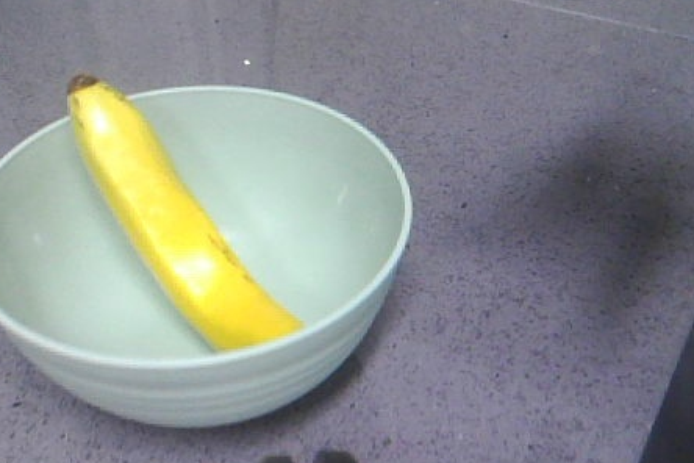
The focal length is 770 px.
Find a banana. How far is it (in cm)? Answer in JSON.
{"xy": [180, 244], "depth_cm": 36.8}
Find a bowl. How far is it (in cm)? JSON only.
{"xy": [305, 193], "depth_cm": 41.3}
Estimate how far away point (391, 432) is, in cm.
36.4
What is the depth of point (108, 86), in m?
0.372
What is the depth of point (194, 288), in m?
0.361
